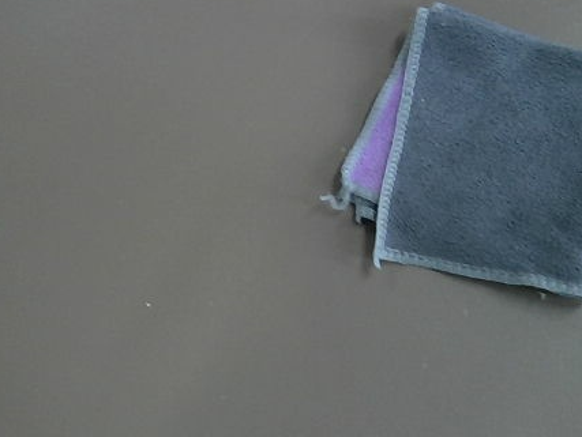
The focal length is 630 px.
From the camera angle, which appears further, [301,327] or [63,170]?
[63,170]

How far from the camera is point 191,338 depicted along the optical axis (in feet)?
1.01

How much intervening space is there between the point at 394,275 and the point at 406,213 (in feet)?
0.10

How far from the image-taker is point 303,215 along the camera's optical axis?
0.32 metres

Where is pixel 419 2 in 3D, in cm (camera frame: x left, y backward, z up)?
(-6.9, -33.9, 11.7)

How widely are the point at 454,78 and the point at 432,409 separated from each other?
0.532ft

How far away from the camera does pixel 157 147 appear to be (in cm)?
33.7

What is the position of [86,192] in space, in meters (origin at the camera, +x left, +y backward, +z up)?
(0.107, -0.335, 0.014)

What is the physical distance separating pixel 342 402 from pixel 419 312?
56mm

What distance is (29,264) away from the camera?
329mm

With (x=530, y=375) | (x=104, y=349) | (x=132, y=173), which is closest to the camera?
(x=530, y=375)

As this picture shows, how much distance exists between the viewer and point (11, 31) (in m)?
0.37

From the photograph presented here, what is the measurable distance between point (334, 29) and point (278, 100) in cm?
5.0

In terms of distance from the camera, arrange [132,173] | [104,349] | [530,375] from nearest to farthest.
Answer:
[530,375], [104,349], [132,173]

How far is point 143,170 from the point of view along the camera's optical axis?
1.097ft

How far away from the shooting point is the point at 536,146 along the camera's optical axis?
0.30m

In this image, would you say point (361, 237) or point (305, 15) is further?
point (305, 15)

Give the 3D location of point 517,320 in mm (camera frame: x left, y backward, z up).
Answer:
(-106, -292, -48)

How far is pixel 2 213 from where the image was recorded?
0.34 m

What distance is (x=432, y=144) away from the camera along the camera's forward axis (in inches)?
12.19

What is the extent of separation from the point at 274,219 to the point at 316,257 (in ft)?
0.10

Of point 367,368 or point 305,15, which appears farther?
point 305,15

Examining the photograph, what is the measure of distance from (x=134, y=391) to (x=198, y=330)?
0.04 metres
